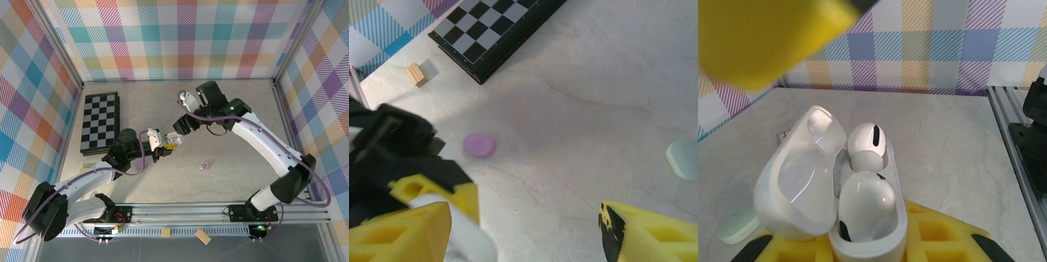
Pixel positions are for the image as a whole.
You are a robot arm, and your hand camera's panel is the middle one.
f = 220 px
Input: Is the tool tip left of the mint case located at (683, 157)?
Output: yes
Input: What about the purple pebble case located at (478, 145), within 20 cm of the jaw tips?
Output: no
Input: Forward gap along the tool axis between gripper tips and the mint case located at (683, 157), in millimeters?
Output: roughly 181 mm
